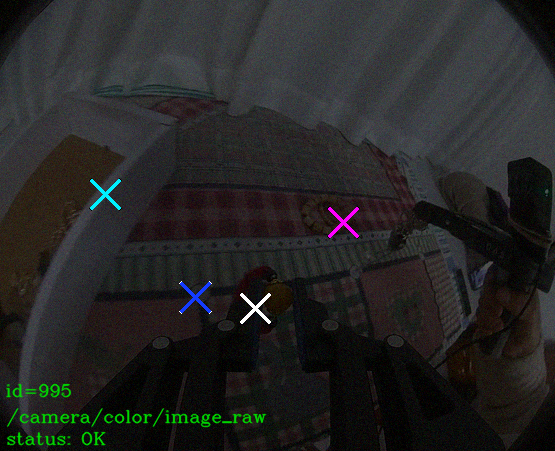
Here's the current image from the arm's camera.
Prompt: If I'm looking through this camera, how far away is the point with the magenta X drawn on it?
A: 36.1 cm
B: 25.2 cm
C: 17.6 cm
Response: A

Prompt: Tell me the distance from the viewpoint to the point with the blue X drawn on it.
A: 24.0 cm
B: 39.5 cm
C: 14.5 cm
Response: A

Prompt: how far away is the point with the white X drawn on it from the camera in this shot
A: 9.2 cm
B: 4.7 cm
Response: A

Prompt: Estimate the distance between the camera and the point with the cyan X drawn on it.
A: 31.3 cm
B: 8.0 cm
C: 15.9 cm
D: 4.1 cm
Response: C

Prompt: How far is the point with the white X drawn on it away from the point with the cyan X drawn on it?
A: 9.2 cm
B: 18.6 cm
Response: B

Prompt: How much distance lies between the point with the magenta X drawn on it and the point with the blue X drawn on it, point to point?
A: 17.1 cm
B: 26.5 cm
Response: B

